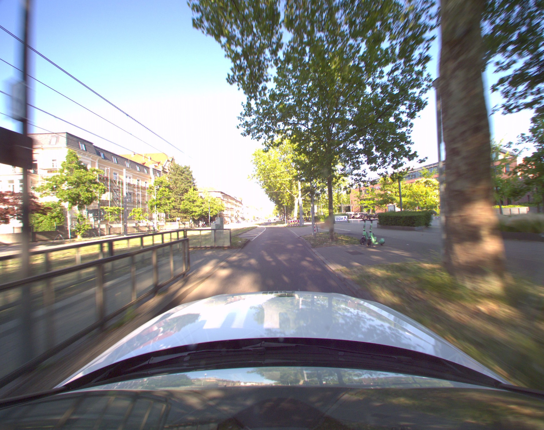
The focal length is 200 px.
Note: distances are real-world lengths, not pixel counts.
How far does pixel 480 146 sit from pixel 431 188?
45.2 meters

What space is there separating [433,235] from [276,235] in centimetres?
994

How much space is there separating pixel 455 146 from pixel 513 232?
8.73 metres

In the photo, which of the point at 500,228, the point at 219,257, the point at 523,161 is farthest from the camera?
the point at 523,161

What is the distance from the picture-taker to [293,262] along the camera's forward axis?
662cm

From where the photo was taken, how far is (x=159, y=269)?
3.99m

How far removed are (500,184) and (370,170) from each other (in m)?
21.1

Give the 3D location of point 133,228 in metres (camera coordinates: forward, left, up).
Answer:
(39.27, 27.46, -2.73)

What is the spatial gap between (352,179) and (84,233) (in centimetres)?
3123

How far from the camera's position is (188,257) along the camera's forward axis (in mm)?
5376

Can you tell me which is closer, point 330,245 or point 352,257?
point 352,257

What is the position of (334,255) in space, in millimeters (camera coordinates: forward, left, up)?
(7389, -2143, -1491)

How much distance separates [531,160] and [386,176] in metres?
9.38

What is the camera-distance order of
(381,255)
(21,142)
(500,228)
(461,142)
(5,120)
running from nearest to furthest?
1. (5,120)
2. (21,142)
3. (461,142)
4. (381,255)
5. (500,228)

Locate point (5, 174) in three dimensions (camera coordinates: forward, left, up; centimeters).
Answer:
(3274, 4345, 623)

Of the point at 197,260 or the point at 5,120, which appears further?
the point at 197,260

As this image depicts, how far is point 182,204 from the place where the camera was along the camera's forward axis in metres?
56.3

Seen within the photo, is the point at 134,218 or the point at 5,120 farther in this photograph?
the point at 134,218

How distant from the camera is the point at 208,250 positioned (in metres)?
9.18

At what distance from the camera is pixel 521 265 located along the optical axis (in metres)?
4.67

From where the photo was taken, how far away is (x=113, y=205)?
45.5m

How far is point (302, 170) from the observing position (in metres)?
12.4

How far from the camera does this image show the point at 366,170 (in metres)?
11.7
